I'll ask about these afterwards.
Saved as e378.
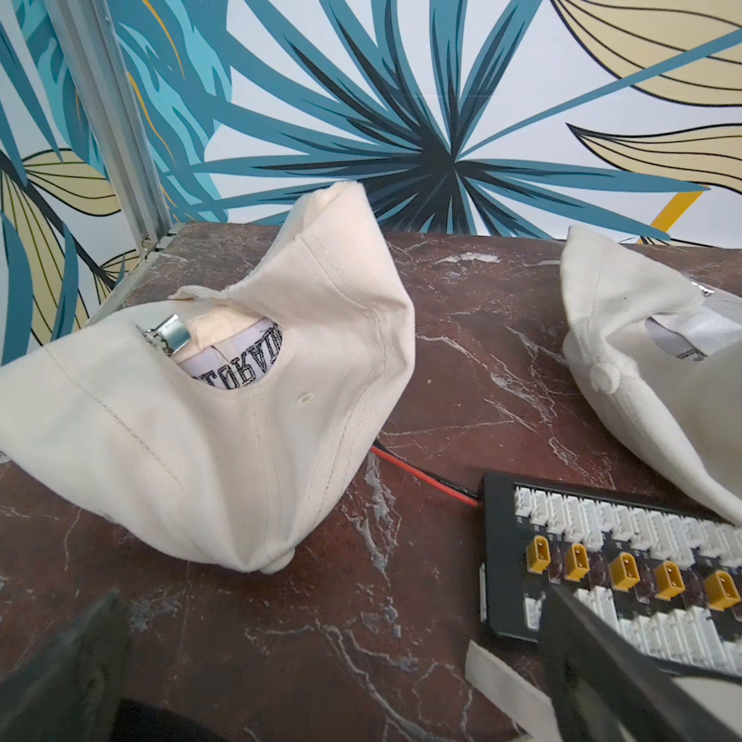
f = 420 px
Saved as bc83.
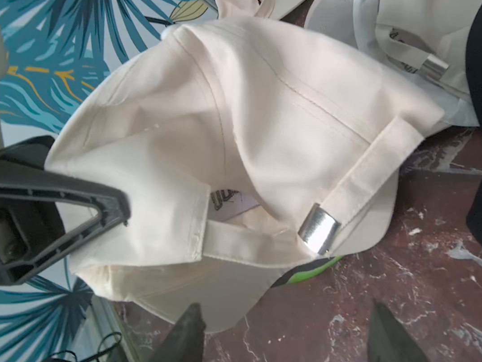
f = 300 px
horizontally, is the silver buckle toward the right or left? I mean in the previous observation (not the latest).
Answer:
left
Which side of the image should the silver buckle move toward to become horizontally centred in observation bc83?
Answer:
left
